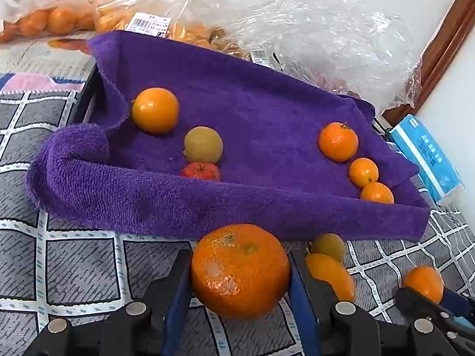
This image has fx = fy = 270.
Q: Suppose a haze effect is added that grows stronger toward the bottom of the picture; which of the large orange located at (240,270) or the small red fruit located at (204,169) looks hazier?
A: The large orange
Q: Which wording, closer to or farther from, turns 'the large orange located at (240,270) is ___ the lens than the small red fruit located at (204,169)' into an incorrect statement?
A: Farther from
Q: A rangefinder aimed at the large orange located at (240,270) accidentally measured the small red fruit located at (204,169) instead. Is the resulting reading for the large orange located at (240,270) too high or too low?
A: Too high
